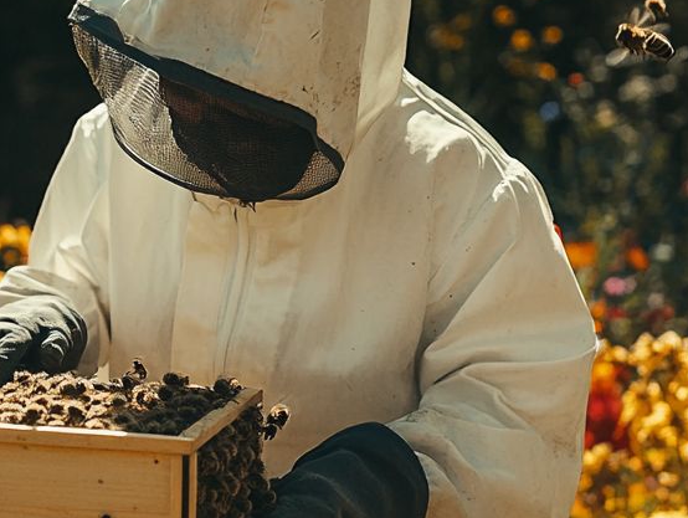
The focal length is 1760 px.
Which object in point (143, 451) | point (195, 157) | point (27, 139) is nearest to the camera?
point (143, 451)

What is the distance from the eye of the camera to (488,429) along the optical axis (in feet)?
8.51

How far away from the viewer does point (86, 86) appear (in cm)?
834

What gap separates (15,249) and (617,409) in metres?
1.64

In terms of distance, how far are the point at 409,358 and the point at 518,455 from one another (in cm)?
26

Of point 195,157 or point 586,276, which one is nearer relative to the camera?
point 195,157

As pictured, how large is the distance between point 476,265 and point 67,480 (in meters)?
0.84

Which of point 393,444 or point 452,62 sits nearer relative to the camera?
point 393,444

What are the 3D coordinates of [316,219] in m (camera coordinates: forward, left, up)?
(2.76, 0.04, 0.06)

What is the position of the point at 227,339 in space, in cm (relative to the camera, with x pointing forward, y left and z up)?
(277, 18, -13)

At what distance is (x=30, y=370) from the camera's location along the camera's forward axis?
8.89 feet

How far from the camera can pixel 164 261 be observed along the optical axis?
291 cm

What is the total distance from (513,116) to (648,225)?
1.53m

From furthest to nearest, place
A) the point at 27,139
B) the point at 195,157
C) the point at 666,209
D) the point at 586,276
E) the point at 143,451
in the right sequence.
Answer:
the point at 27,139 > the point at 666,209 > the point at 586,276 > the point at 195,157 > the point at 143,451

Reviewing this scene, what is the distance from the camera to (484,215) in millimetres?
2727

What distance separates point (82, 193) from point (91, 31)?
0.66m

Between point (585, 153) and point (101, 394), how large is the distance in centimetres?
461

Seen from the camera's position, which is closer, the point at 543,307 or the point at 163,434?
the point at 163,434

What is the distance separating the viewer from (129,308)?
9.70ft

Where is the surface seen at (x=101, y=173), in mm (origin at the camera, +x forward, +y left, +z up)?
(3100, 430, 152)

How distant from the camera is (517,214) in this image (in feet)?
9.01

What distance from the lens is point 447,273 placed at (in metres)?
2.73

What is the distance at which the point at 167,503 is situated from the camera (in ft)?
6.92
